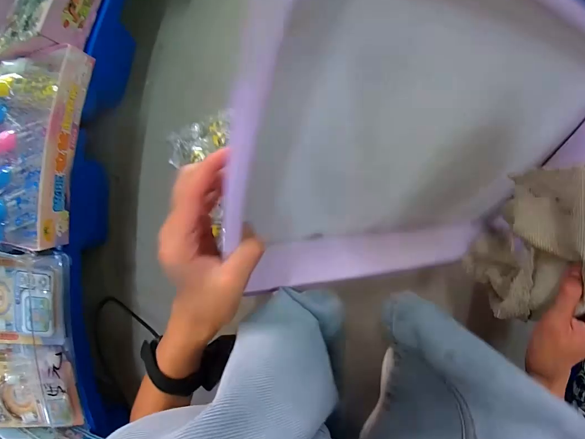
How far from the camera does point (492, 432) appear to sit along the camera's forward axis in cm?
16.4

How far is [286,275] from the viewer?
0.970 feet

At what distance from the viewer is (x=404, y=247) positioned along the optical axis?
1.104 ft

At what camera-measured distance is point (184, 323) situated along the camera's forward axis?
239mm

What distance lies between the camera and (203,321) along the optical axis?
23.5 centimetres

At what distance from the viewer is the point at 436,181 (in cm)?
27.6

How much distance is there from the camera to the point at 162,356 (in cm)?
26.6

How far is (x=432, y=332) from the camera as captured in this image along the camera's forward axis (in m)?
0.258

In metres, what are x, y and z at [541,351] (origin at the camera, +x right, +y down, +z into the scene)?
(0.178, 0.095, 0.187)

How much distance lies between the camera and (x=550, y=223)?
0.187 metres

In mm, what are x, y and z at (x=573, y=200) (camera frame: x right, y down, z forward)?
(171, -17, 161)
